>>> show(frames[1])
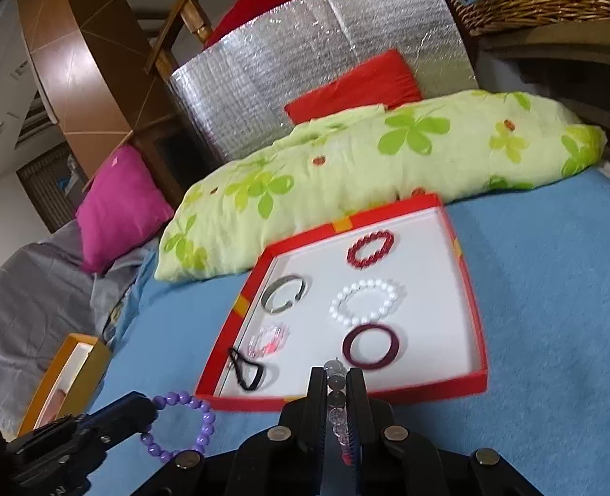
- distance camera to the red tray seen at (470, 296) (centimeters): 21.3
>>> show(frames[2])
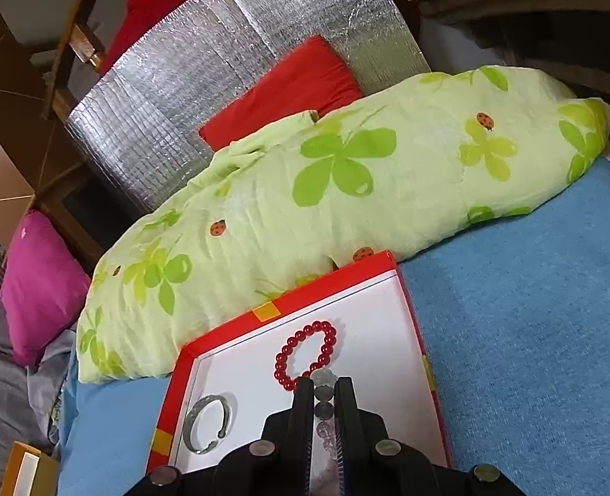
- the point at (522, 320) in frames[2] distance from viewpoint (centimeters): 18.1
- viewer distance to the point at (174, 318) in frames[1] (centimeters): 51.1
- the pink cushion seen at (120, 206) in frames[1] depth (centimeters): 80.9
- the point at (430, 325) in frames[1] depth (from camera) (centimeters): 22.9
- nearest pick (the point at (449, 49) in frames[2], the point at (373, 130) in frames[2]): point at (373, 130) in frames[2]
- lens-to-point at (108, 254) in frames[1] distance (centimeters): 80.4
